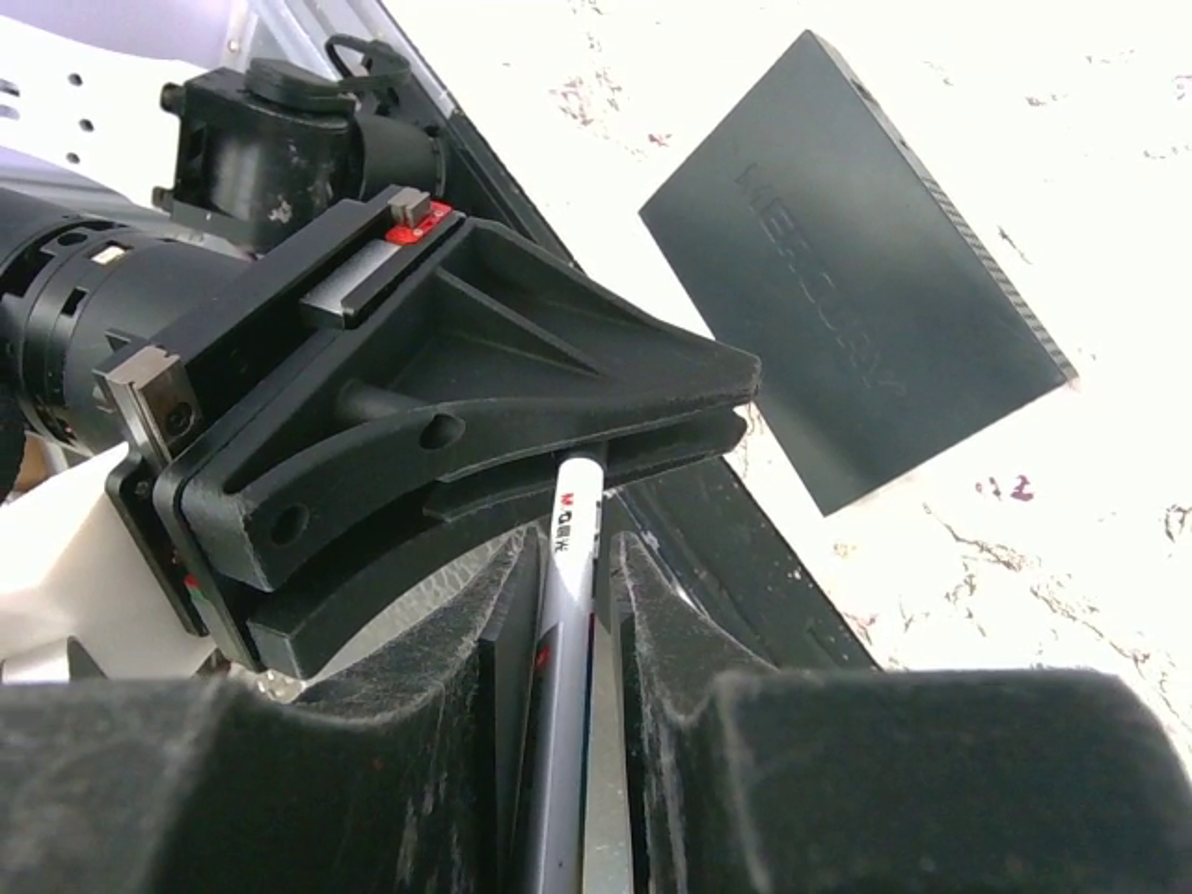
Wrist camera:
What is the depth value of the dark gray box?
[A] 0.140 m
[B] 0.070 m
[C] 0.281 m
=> [C]
